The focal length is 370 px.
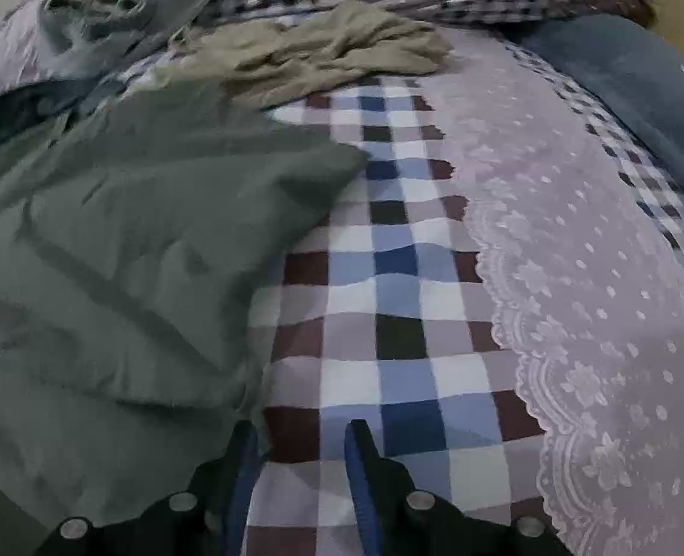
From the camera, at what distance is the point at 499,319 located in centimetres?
18.6

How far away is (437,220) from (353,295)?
0.084 meters

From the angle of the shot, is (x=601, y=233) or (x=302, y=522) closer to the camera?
(x=302, y=522)

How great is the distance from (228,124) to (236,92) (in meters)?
0.065

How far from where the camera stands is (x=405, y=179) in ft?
0.852

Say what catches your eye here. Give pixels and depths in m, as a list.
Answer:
- bed cover [387,339]: 0.171 m
- shirt [80,279]: 0.164 m

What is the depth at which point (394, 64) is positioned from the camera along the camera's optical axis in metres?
0.354

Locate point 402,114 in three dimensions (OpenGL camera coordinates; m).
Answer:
(0.057, 0.150, -0.312)

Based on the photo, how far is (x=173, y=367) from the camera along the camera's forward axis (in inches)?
5.38

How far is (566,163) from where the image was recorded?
30.1 centimetres

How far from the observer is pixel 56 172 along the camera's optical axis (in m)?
0.226

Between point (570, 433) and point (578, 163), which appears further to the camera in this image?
point (578, 163)

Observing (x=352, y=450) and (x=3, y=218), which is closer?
(x=352, y=450)

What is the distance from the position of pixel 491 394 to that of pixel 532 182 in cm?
19.9

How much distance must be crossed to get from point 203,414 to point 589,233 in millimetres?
293

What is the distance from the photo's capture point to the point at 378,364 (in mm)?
160

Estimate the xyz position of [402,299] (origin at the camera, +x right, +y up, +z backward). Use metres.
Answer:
(0.031, -0.011, -0.189)

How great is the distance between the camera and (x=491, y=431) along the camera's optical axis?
13.4 cm
